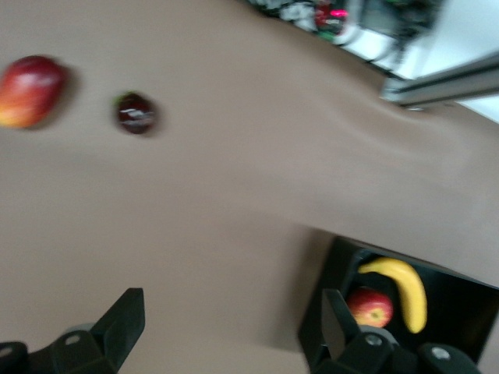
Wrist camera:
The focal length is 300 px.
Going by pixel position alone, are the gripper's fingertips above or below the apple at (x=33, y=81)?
below
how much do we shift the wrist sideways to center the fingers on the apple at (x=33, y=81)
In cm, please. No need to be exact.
left 28 centimetres
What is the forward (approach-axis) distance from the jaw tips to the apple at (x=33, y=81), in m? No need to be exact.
about 0.26 metres
